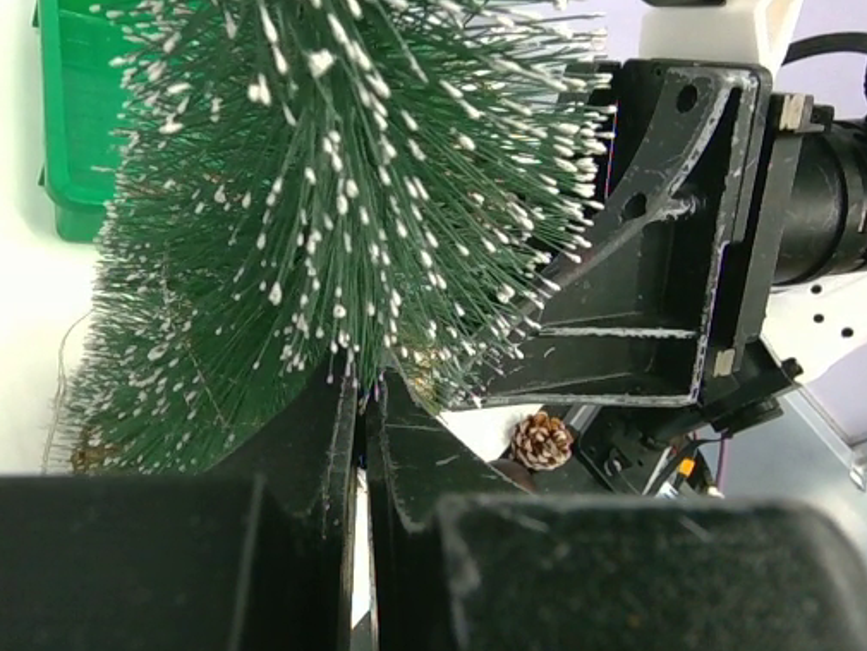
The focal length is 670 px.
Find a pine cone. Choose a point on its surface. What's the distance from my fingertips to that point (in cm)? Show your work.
Where the fingertips would meet: at (359, 362), depth ≈ 14.9 cm
Pine cone: at (539, 438), depth ≈ 51.4 cm
Ahead = object depth - fingertip depth = 51.4 - 14.9 = 36.5 cm
Right of the fingertips ≈ 14.1 cm
Down from the fingertips ≈ 10.6 cm
Total distance = sqrt(ahead^2 + right^2 + down^2) = sqrt(36.5^2 + 14.1^2 + 10.6^2) = 40.5 cm
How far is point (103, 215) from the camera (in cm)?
39.4
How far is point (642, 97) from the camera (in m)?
0.22
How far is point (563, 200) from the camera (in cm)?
13.7
